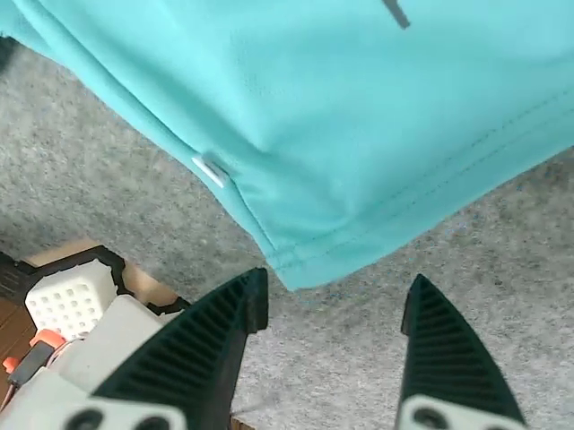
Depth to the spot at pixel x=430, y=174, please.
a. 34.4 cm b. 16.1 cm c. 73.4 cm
b. 16.1 cm
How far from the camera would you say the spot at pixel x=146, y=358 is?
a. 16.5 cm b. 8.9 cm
b. 8.9 cm
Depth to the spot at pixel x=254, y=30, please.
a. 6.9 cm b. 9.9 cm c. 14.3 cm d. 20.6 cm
c. 14.3 cm
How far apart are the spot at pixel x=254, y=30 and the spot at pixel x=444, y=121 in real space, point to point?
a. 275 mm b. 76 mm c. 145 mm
b. 76 mm
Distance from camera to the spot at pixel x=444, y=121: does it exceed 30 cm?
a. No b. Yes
a. No
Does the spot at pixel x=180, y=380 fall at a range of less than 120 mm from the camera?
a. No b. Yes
b. Yes
